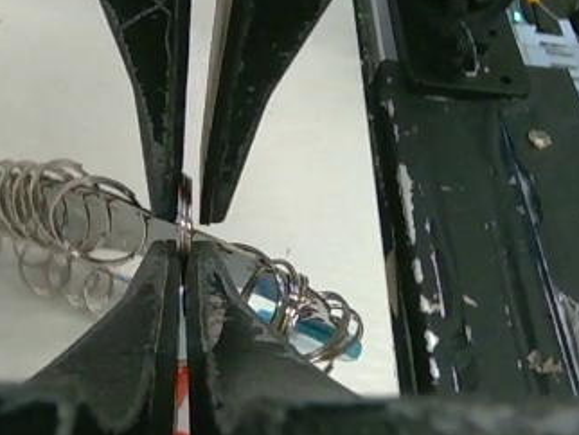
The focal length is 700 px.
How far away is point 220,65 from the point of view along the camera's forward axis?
0.365ft

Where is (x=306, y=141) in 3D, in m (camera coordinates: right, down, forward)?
(0.008, -0.039, 0.361)

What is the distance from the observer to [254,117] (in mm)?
120

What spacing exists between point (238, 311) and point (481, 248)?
0.26m

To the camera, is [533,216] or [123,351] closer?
[123,351]

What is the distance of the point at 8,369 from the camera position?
26.2 cm

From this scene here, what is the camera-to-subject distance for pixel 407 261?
1.079 feet

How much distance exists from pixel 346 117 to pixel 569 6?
19.5 centimetres

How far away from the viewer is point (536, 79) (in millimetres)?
416

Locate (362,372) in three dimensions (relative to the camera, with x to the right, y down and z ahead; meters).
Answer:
(0.028, 0.062, 0.295)

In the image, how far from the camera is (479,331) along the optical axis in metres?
0.31

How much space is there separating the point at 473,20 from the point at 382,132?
10.3cm

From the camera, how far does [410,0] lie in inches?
16.74

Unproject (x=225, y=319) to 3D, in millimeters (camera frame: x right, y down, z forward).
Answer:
(-9, 14, 99)

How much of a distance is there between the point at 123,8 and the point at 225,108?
0.03m

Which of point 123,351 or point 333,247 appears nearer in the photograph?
point 123,351

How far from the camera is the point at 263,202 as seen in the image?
0.33 m

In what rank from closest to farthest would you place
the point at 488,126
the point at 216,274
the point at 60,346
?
the point at 216,274 < the point at 60,346 < the point at 488,126

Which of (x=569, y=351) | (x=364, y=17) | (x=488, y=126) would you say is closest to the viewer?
(x=569, y=351)

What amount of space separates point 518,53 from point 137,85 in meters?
0.35

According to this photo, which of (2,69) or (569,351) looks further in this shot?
(2,69)

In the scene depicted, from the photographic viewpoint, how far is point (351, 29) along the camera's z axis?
420 mm

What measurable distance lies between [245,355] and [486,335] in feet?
0.80
